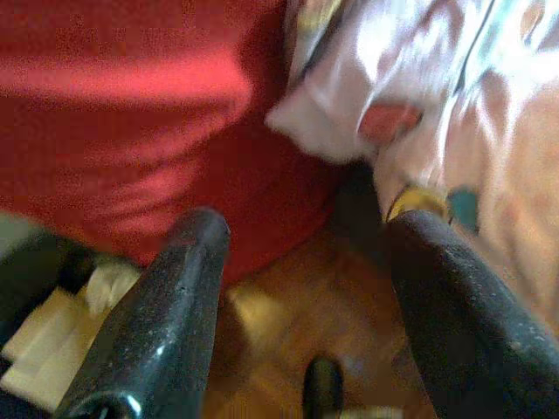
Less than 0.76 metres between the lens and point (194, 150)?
yep

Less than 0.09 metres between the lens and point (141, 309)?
yep

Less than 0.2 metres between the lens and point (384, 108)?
nope

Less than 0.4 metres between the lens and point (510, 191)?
yep

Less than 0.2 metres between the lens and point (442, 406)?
yep

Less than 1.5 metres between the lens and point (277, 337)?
yep

